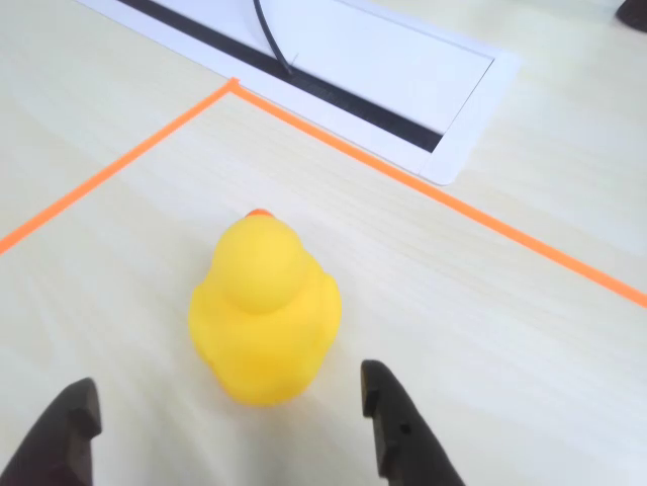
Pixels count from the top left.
depth gap the surface at x=426, y=19 vs the surface at x=554, y=438 (cm) = 17.3
lens-to-surface at x=147, y=236 distance (cm) = 22.9
viewer distance to the surface at x=17, y=291 (cm) = 20.8
closer: the surface at x=243, y=458 or the surface at x=77, y=267 = surface at x=243, y=458
depth reading for the surface at x=491, y=444 (cm) = 15.9
3D dist the surface at x=554, y=438 to the surface at x=491, y=444 (cm) = 2.9
estimated 3D distance, the surface at x=243, y=458 to the surface at x=77, y=267 (cm) = 15.0
